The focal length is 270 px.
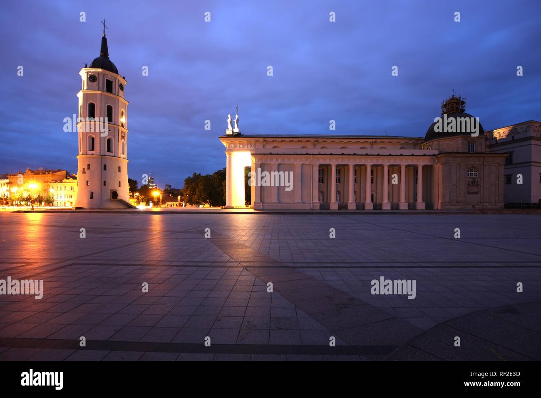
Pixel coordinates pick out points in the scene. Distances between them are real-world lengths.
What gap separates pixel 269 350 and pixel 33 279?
6672 millimetres

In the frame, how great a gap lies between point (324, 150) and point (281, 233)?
3733 cm

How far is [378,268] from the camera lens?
25.6ft

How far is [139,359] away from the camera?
3303 mm

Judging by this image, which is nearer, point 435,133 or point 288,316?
point 288,316

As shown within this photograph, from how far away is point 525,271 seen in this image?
7512mm

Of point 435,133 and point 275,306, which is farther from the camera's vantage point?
point 435,133

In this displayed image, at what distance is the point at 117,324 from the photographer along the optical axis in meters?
4.23

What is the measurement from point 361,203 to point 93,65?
181 ft

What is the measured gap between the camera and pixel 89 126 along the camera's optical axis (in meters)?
46.9

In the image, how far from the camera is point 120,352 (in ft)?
11.3

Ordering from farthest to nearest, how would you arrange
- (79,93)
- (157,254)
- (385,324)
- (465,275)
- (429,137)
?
(429,137), (79,93), (157,254), (465,275), (385,324)

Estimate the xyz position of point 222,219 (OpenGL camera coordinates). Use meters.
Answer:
(-4.80, -2.06, -26.97)

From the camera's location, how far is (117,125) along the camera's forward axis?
163 ft

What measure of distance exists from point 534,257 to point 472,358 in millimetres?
9199

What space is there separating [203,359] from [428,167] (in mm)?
61586

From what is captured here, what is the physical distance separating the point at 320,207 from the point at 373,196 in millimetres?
12772

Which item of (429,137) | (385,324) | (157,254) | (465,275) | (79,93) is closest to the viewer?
(385,324)

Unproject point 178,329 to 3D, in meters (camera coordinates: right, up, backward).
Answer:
(-1.38, -1.97, -4.06)

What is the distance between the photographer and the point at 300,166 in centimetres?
4875

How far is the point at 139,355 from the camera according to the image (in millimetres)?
3373

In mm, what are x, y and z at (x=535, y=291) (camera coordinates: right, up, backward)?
(5730, -1994, -5844)

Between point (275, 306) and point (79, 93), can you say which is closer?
point (275, 306)
